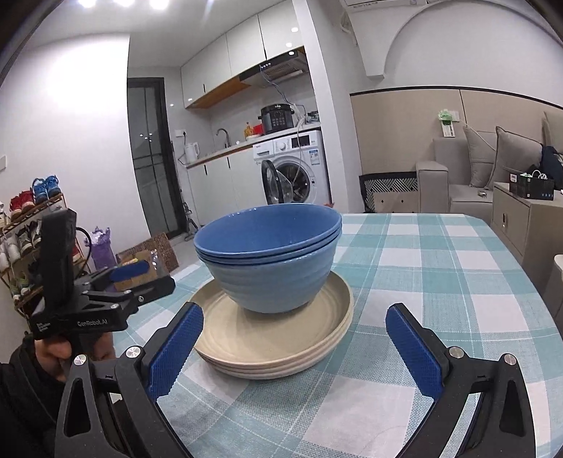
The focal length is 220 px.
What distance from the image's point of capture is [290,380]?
0.17 metres

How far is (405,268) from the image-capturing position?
31.9 centimetres

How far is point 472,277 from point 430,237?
0.580ft

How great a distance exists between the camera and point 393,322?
9.3cm

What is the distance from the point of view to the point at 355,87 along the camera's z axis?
1.71m

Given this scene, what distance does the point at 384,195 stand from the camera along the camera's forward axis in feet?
6.23

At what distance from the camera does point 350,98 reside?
1721 mm

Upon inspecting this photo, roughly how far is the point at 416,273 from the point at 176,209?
8.990 feet

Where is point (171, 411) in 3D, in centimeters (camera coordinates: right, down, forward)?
(-11.2, 17.4, 14.2)

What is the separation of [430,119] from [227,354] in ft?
6.88

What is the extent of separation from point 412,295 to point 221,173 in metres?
2.29

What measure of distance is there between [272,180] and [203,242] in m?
1.61

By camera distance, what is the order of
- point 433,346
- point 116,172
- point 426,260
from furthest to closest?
point 116,172 > point 426,260 > point 433,346

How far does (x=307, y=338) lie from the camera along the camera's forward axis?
0.21m

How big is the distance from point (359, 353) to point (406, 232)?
363mm

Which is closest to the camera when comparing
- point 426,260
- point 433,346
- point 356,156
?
point 433,346

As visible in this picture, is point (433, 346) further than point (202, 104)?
No

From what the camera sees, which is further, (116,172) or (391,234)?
(116,172)

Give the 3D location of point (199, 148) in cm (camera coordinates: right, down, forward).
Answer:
(-110.7, -109.6, 272.8)

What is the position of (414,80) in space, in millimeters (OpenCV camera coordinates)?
(1137, -1349, 1378)

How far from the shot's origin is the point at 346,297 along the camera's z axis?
0.759 feet

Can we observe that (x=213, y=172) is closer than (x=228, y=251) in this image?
No

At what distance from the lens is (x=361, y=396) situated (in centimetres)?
14.0
